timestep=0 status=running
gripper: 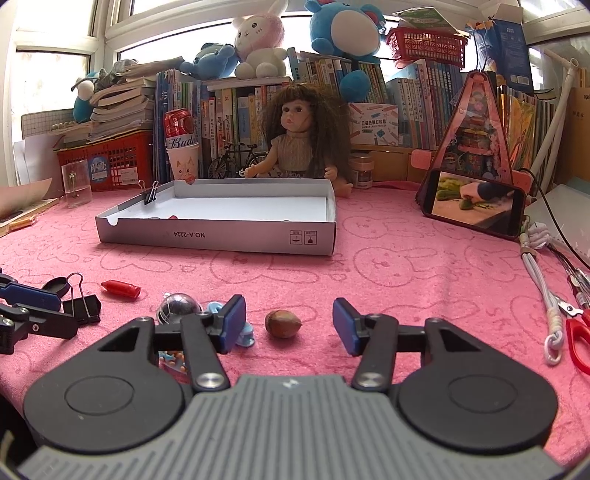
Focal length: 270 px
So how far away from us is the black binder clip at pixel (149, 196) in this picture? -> 16 inches
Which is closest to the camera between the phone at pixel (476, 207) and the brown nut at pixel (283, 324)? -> the brown nut
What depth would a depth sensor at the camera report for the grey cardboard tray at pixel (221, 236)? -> 11 inches
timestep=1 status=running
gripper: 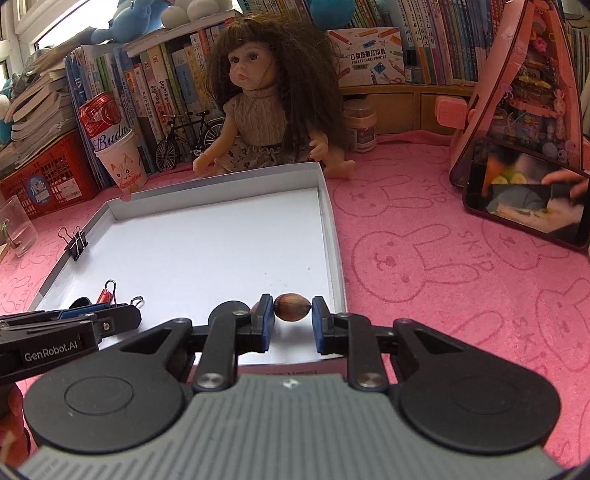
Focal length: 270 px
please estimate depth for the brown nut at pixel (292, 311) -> 5 inches
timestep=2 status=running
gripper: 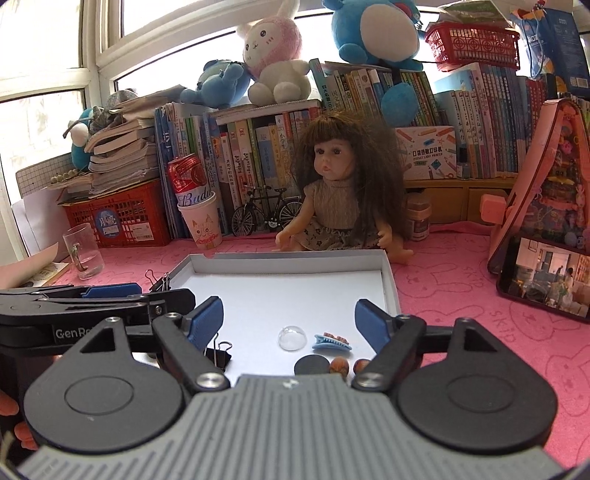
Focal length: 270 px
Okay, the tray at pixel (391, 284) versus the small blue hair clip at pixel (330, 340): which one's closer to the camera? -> the small blue hair clip
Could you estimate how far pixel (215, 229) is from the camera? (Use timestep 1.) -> 11 inches
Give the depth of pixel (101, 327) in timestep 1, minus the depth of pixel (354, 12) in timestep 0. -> -15 inches
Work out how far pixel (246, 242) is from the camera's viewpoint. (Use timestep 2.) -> 21 inches
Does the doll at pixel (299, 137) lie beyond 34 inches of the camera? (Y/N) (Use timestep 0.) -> N
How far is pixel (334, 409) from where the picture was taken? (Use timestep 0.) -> 2 inches
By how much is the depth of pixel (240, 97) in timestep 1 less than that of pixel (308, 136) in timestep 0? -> 7 inches
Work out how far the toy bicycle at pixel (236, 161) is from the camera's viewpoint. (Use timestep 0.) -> 25 inches
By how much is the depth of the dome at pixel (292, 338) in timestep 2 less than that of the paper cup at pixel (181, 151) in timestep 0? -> 11 inches
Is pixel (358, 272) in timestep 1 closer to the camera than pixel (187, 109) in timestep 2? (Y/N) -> Y
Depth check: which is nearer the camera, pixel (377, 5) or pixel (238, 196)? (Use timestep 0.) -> pixel (238, 196)
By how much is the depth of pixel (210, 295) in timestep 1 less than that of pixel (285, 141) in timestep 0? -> 13 inches
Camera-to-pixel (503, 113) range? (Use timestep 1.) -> 8 inches
